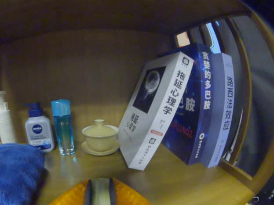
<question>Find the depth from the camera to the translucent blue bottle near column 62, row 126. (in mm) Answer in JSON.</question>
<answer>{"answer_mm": 266}</answer>
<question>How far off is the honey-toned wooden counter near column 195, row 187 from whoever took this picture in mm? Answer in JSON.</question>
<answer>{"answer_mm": 189}</answer>
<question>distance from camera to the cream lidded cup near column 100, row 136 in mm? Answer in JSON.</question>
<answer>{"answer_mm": 268}</answer>
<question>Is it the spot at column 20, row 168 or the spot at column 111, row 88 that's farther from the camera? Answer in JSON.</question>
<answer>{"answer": "spot at column 111, row 88"}</answer>
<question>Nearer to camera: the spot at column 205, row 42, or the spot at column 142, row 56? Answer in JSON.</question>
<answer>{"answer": "spot at column 205, row 42"}</answer>
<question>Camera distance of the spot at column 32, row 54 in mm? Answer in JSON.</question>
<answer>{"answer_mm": 304}</answer>
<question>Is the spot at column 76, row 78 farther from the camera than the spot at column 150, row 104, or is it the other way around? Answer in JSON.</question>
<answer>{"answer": "spot at column 76, row 78"}</answer>
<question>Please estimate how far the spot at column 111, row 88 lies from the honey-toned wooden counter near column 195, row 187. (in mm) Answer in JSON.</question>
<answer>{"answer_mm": 331}</answer>
